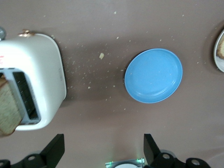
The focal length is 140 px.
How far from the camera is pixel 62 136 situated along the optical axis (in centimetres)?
15.3

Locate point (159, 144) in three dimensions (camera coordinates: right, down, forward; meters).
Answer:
(0.213, 0.272, 0.626)

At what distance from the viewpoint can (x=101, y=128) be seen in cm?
56.7

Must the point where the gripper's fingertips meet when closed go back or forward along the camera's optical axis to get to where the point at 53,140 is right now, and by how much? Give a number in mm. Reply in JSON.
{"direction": "back", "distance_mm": 33}

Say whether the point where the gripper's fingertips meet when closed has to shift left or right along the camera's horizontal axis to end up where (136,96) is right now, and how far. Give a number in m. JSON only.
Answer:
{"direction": "right", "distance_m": 0.094}

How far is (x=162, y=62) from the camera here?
45.2 cm

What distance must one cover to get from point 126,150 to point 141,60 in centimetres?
43.3

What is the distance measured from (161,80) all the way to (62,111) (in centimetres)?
38.5

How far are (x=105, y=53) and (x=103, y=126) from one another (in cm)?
30.4

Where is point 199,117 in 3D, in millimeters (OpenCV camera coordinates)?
(368, 136, 572)

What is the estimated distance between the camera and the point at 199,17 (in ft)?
1.326

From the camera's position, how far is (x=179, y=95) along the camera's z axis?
1.706 feet

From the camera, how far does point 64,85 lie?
447mm

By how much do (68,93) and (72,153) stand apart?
12.43 inches

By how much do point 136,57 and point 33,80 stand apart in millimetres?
291

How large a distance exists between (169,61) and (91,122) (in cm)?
37.2

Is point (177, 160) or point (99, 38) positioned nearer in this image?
point (177, 160)

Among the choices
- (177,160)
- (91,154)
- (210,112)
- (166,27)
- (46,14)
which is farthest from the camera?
(91,154)

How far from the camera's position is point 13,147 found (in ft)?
1.924

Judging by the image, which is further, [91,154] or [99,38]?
[91,154]

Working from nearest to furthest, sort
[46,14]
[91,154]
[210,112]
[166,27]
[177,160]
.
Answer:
[177,160] < [46,14] < [166,27] < [210,112] < [91,154]

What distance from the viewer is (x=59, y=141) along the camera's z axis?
13.6cm

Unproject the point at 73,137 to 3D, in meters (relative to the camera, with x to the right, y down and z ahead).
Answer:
(-0.170, 0.221, 0.579)

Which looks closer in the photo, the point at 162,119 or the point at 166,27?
the point at 166,27

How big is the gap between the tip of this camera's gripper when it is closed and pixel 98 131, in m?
0.433

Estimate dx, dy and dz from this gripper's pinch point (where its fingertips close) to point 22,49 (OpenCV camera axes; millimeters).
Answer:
(-171, -135, 106)

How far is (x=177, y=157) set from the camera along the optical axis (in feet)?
2.209
